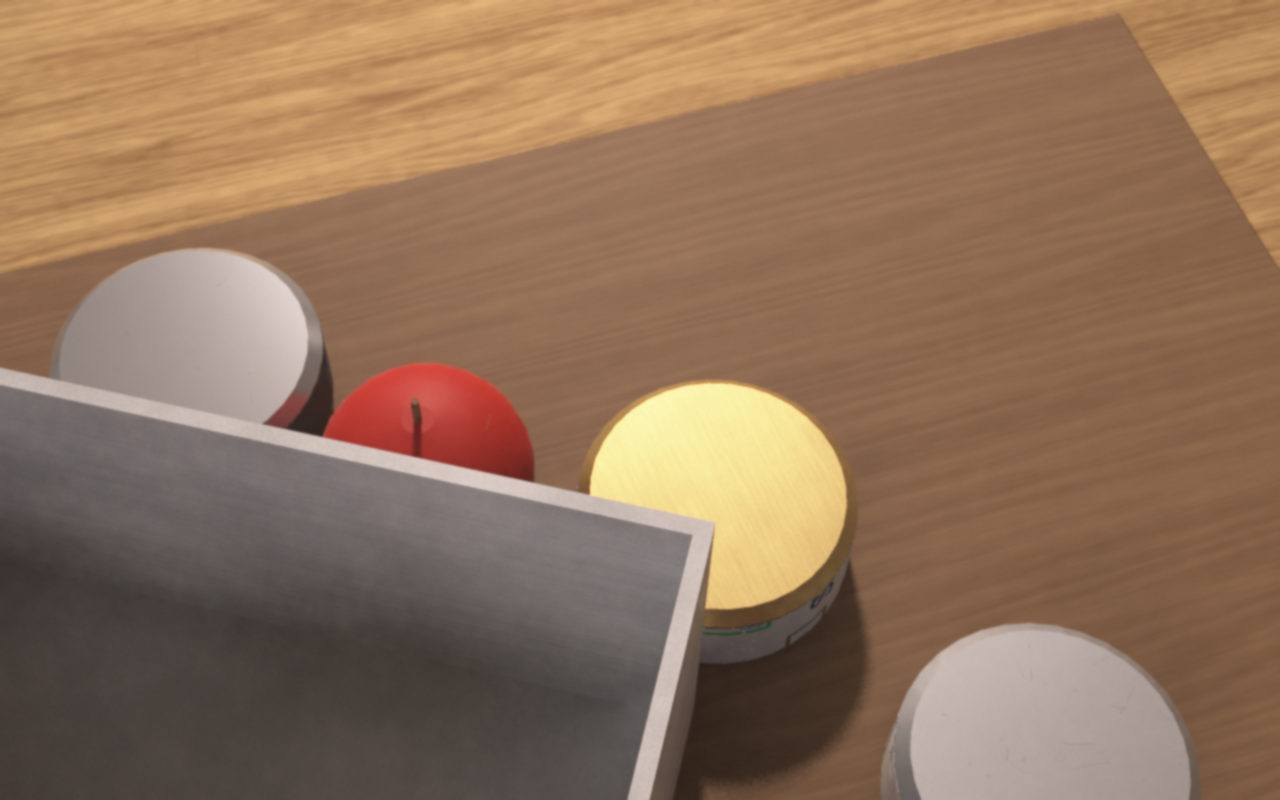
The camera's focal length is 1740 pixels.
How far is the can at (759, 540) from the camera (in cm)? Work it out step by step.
Actual size ≈ 8.6 cm
Opposite edges: (654, 391), (817, 622)
Size in the image = √((817 - 654)² + (622 - 391)²) = 283 px
Depth = focal length × actual size / size in the image = 1740 × 8.6 / 283 = 52.9 cm
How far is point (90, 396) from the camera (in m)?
0.436
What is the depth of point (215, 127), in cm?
157.3
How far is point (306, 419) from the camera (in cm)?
54.6
